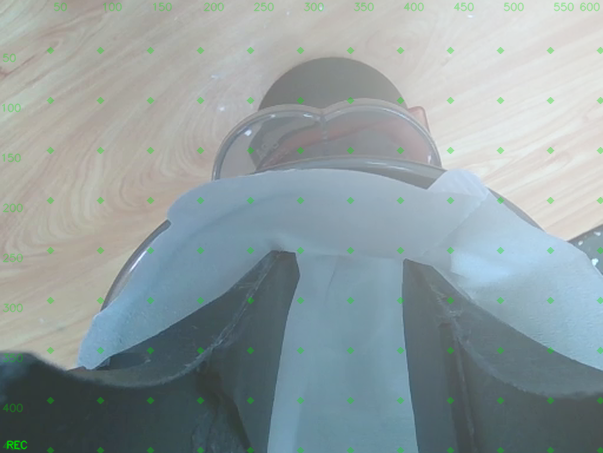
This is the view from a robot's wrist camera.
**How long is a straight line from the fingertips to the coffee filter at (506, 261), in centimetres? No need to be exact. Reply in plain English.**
The distance separating the coffee filter at (506, 261) from the fingertips is 5 cm.

